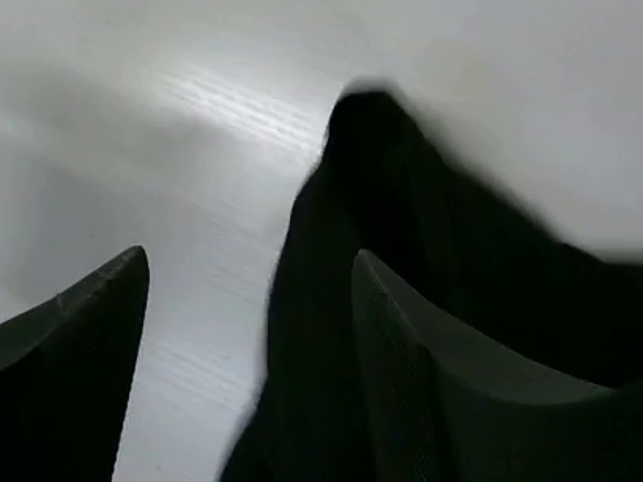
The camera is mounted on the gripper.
Query: The surface at (397, 415) closer than the surface at (249, 448)?
Result: Yes.
Query: Between the surface at (106, 421) and the surface at (486, 314), which is at greater depth?
Result: The surface at (486, 314).
Query: Tell me: the surface at (26, 136) or the clothing at pixel (464, 266), which is nearer the camera?
Result: The clothing at pixel (464, 266).
Query: What's the camera's distance to the surface at (451, 460)? Roughly is fine.
Result: 7 cm.
Query: I need to know if the surface at (476, 232) is closer than 73 cm to the camera.
Result: Yes.
Query: The clothing at pixel (464, 266) from the surface at (106, 421), distance? Roughly is fine.
Result: 23 cm.
Query: Next, the distance between the surface at (26, 136) and the surface at (476, 232). Roughly is fine.
Result: 29 cm.
